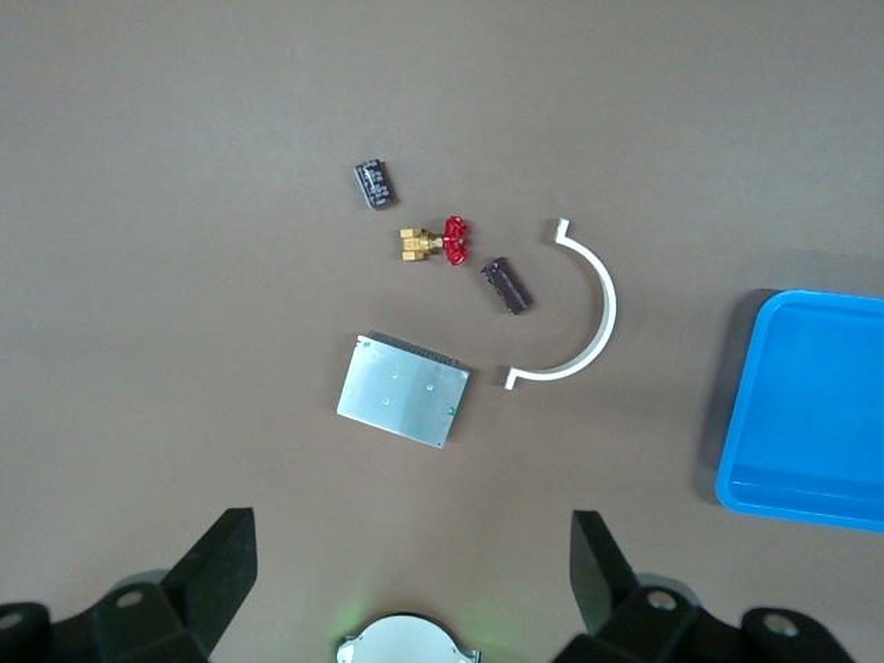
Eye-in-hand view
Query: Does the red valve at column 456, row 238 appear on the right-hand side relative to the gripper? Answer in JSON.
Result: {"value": true}
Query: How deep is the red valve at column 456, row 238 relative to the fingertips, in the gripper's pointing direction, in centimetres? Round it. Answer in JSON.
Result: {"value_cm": 41}
